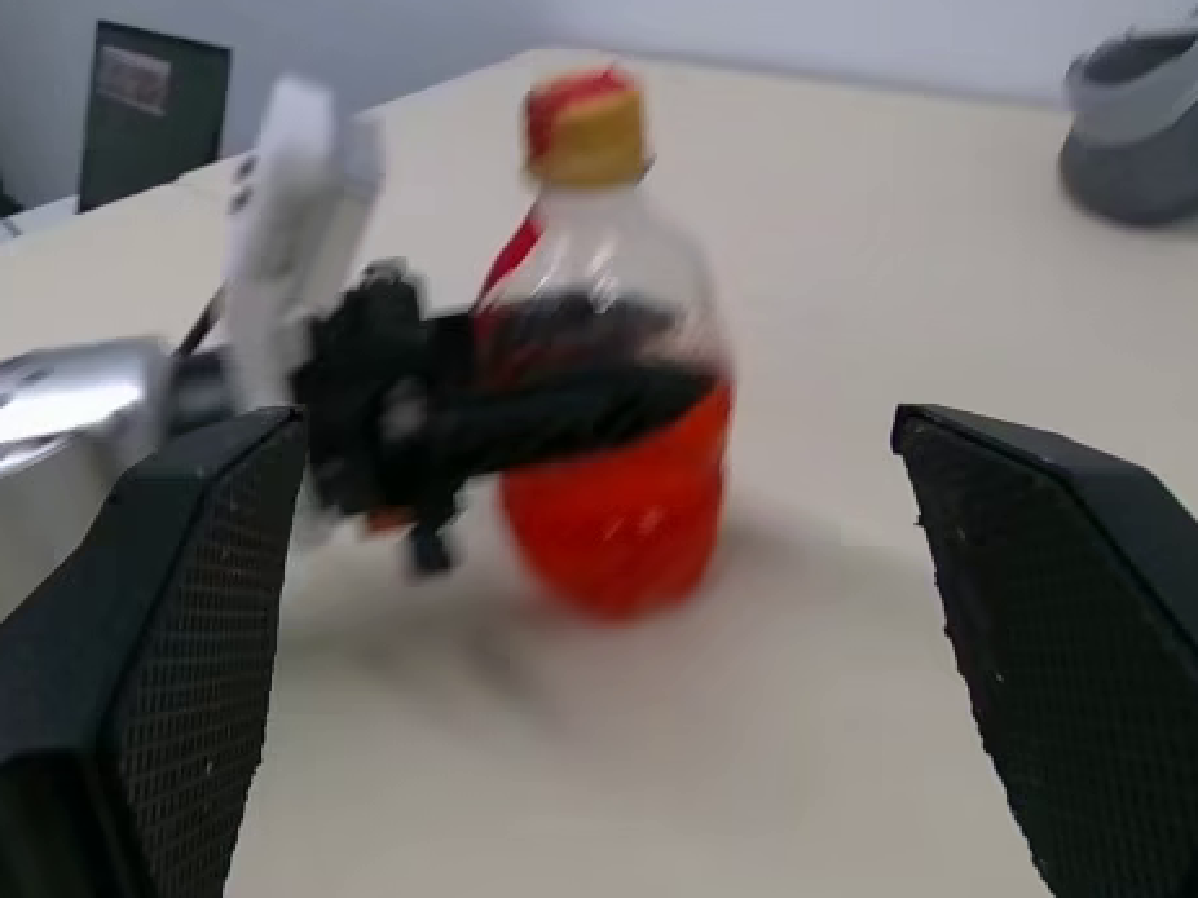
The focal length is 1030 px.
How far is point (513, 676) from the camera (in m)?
0.292
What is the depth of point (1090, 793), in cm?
7.1
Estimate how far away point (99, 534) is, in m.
0.071
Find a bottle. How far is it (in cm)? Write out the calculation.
Pixel: (599, 280)
Endpoints: (483, 363), (721, 328)
Size in pixels = √((721 − 483)² + (363 − 328)²) = 241 px
Real size ≈ 6.4 cm
Distance = focal length × real size / size in pixels = 1030 × 6.4 / 241 = 27.4 cm
